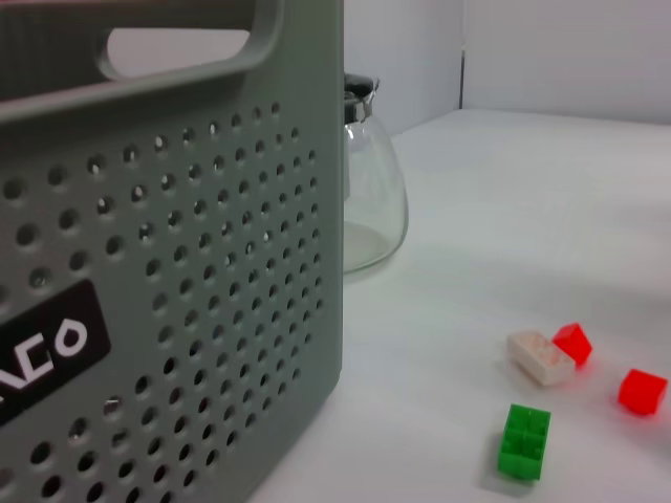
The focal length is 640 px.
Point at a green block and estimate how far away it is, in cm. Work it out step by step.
Pixel: (524, 441)
Edge pixels: (501, 440), (544, 447)
Apparent span = √((544 - 501)² + (447 - 440)²) = 44 px
Real span ≈ 1.6 cm
Depth = focal length · real span / apparent span = 640 · 1.6 / 44 = 23.3 cm
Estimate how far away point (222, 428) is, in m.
0.21
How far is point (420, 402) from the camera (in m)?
0.29
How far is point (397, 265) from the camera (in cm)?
42.8
